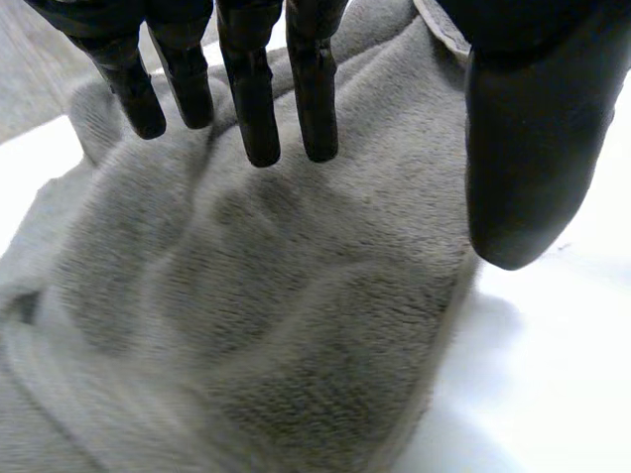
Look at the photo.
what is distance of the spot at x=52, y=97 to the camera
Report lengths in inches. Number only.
25.5

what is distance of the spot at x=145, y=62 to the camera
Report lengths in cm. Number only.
72.7

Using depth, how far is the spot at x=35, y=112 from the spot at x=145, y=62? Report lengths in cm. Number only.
20.7

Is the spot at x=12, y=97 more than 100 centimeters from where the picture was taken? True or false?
False.

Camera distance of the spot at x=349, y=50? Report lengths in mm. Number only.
282

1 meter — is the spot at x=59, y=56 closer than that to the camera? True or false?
True.

